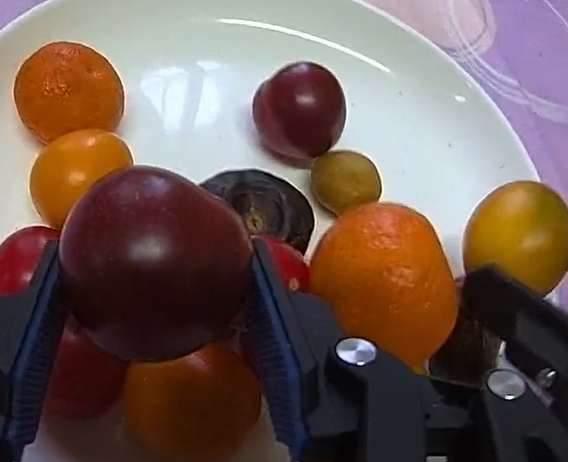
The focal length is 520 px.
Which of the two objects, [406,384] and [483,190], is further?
[483,190]

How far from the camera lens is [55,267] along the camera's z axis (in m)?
0.101

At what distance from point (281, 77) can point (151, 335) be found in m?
0.130

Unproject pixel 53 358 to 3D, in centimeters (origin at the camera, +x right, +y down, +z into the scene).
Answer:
(-4.4, 2.7, 9.4)

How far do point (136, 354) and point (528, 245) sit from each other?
0.374 feet

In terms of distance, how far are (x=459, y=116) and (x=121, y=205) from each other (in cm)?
19.8

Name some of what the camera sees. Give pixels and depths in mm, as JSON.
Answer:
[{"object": "dark plum", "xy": [158, 260], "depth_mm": 91}, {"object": "white plate", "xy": [413, 114], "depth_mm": 249}]

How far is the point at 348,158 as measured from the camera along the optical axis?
0.198 meters

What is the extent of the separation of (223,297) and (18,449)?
4.8 cm

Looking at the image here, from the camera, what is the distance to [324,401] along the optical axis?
81 mm

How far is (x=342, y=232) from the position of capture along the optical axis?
130 mm

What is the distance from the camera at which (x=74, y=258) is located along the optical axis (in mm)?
93

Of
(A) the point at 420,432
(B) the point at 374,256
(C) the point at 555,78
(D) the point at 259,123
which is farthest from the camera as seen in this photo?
(C) the point at 555,78

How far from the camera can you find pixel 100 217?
0.092m

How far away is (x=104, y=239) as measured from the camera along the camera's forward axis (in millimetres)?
91

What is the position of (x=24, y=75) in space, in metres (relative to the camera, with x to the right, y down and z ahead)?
(-0.094, -0.055, 0.164)

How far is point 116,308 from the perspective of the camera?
0.301 ft

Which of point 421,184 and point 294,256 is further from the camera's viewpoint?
point 421,184
